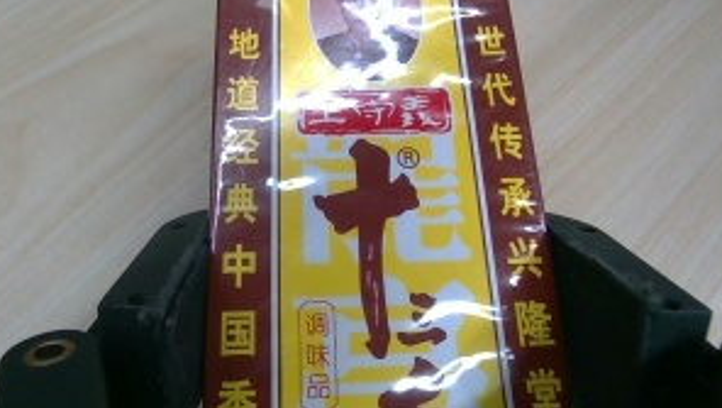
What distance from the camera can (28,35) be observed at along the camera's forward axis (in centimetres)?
16.5

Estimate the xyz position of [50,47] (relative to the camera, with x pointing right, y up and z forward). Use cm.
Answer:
(-9.9, 5.0, 16.3)

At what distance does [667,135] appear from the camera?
0.541ft

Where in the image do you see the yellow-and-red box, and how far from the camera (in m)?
(386, 225), 0.080 m

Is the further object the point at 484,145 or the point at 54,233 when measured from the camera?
the point at 54,233

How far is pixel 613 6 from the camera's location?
18.5cm

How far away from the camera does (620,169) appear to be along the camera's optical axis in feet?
0.521

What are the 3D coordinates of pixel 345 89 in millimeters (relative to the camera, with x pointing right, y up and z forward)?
(-3, 19, 87)

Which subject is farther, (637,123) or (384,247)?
(637,123)

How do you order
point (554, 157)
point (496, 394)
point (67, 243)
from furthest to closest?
point (554, 157) → point (67, 243) → point (496, 394)

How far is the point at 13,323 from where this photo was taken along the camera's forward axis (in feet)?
0.417

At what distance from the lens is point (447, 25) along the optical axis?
9.2cm

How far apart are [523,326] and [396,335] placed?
0.018 m

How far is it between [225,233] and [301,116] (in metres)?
0.022

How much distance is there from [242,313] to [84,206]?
9.2 cm

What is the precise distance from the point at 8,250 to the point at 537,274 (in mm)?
133

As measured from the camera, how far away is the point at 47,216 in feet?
0.459

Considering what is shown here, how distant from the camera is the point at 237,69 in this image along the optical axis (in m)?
0.087
